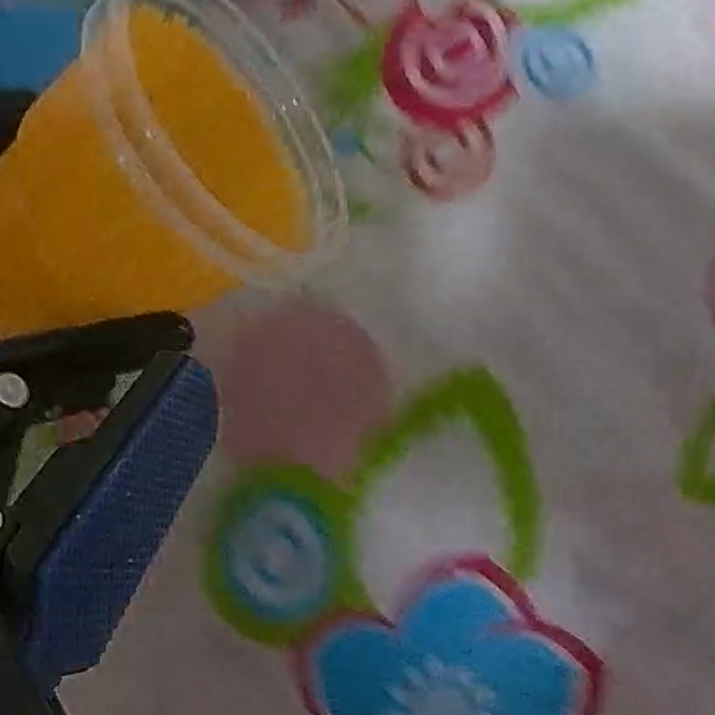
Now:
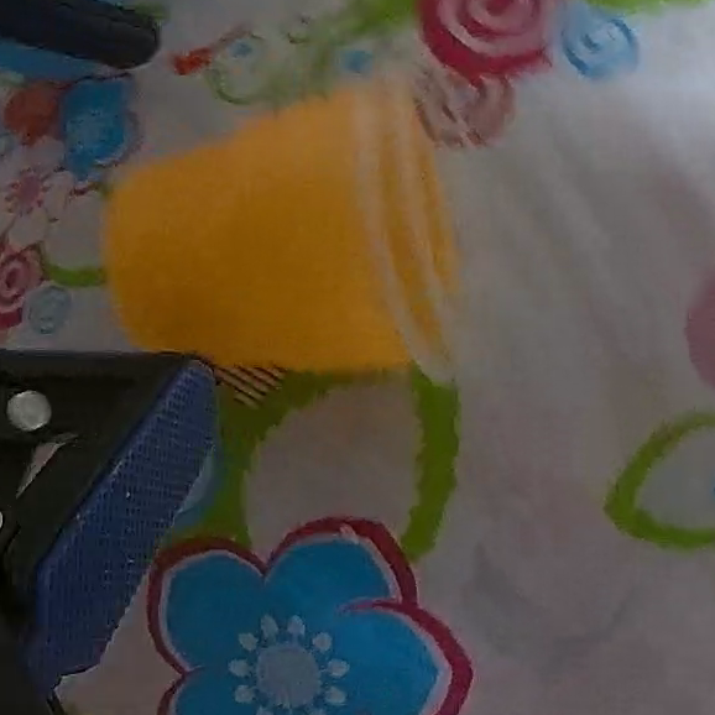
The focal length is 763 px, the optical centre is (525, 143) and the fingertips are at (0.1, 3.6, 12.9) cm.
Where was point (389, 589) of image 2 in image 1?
[510, 613]
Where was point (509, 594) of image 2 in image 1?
[615, 588]
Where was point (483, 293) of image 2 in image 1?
[517, 328]
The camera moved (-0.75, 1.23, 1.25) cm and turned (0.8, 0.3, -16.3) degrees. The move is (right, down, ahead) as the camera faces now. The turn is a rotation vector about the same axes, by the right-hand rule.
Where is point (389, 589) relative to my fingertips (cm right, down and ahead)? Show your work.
Match in image 1: (510, 613)
Lens distortion: too large to triangulate
Depth by eye: about 16.4 cm
Right of the camera: about -3.4 cm
Down from the camera: about 11.1 cm
From the fingertips = (right, down, depth) - fingertips = (-3.4, 11.1, 16.4) - (0.1, 3.6, 12.9) = (-3.5, 7.5, 3.5) cm
If I closed now, would that point be between the fingertips? no
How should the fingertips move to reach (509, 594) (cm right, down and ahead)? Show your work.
Match in image 1: (615, 588)
Lens distortion: too large to triangulate
Depth by eye: about 16.4 cm
Right of the camera: about -0.4 cm
Down from the camera: about 11.1 cm
From the fingertips = (right, down, depth) - fingertips = (-0.4, 11.1, 16.4) - (0.1, 3.6, 12.9) = (-0.5, 7.5, 3.5) cm
If I closed now, would that point be between the fingertips? no
